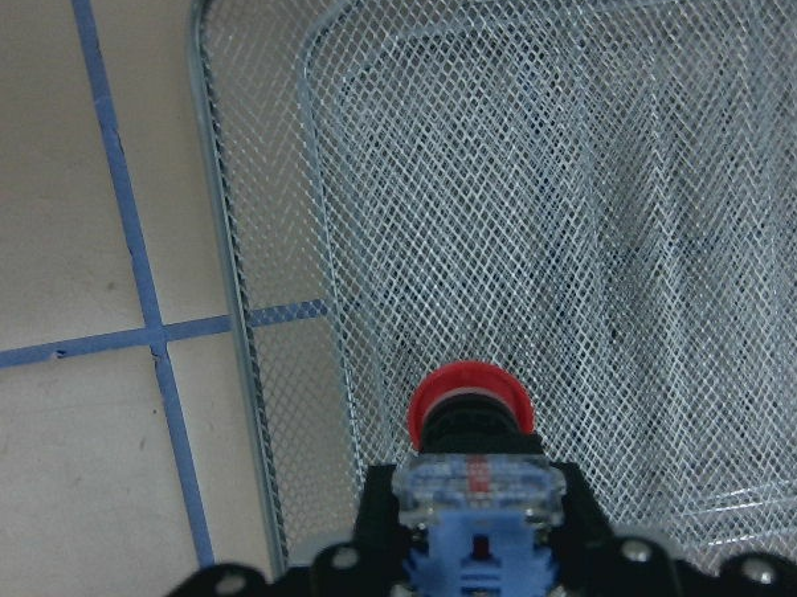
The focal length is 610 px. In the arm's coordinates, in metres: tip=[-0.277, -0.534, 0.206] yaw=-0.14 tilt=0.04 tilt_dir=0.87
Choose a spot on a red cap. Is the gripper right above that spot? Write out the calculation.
Red cap: pixel (464, 377)
Where the gripper would land: (472, 505)
Gap right in the picture ~ 0.002 m
Gap up in the picture ~ 0.024 m
Picture right, in the arm's axes = (cos(yaw), sin(yaw)) = (cos(-0.14), sin(-0.14)) = (0.990, -0.140)
Picture up, in the arm's axes = (-sin(yaw), cos(yaw)) = (0.140, 0.990)
Move = gap right * picture right + gap up * picture up = 0.002 * (0.990, -0.140) + 0.024 * (0.140, 0.990) = (0.005, 0.023) m
Target = tip + move = (-0.277, -0.534) + (0.005, 0.023) = (-0.272, -0.511) m
Length of the move = sqrt(0.005**2 + 0.023**2) = 0.024 m
Lined up (within 0.02 m)? 0.024 >= 0.02, so no
